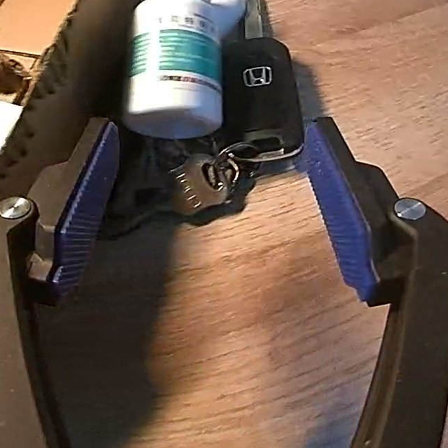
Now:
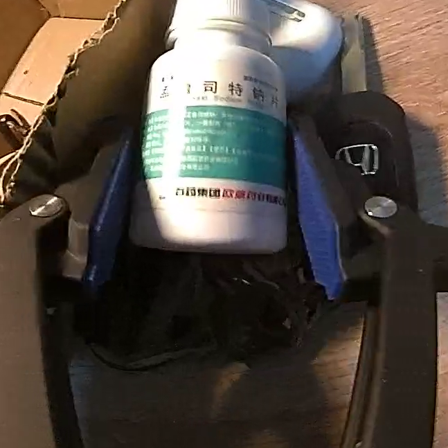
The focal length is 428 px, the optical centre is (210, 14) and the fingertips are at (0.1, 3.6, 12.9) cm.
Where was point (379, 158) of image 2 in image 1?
[273, 75]
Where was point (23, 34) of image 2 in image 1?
out of view
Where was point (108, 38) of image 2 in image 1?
out of view
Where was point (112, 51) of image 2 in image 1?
[92, 9]
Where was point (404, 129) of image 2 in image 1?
[289, 64]
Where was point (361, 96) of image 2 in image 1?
[261, 40]
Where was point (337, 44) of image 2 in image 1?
[242, 10]
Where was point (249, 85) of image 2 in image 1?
[198, 19]
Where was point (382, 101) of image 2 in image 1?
[276, 44]
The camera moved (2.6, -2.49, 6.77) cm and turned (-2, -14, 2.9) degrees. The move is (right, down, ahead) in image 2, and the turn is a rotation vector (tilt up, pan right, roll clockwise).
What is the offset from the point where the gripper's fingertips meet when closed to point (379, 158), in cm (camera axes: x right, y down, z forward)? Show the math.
Match in image 1: (273, 75)
Lens distortion: too large to triangulate
Depth by eye ~ 11.6 cm
Right of the camera ~ 5.1 cm
Down from the camera ~ 4.3 cm
Offset = (right, down, depth) - fingertips = (5.1, 4.3, 11.6) - (0.1, 3.6, 12.9) = (5.0, 0.7, -1.3) cm
Would closing now pinch that exact spot? maybe
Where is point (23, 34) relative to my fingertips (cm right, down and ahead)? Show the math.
Match in image 1: out of view, so can't triangulate
Depth by eye ~ 22.7 cm
Right of the camera ~ -10.6 cm
Down from the camera ~ 1.2 cm
Offset = (right, down, depth) - fingertips = (-10.6, 1.2, 22.7) - (0.1, 3.6, 12.9) = (-10.7, -2.4, 9.8) cm
Would closing now pinch that exact spot? no
